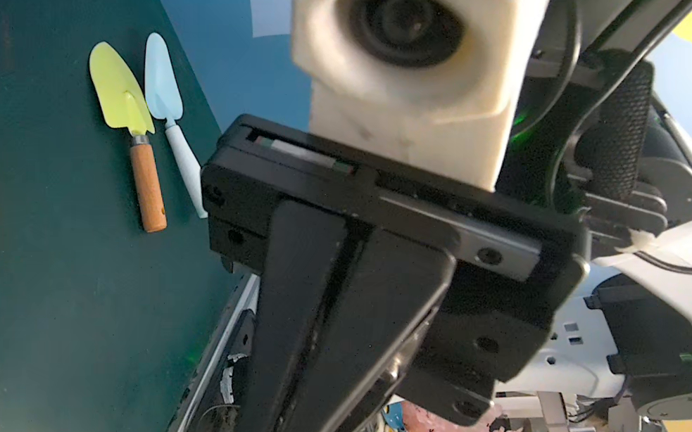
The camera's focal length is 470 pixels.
* **camera-to-yellow trowel seen at 120,91 distance:** 41.6 cm
* **the pale blue trowel seen at 162,81 distance from lens:** 48.1 cm
* **straight-line distance the spot at 657,24 to the yellow trowel seen at 120,91:** 39.5 cm
* **point-to-point distance the pale blue trowel seen at 162,81–the spot at 633,263:** 41.9 cm
* **depth at the spot at 284,334:** 11.8 cm
* **the spot at 633,263 depth estimate:** 30.7 cm
* **farther from viewpoint the spot at 657,24 vs the spot at 634,338:** The spot at 634,338
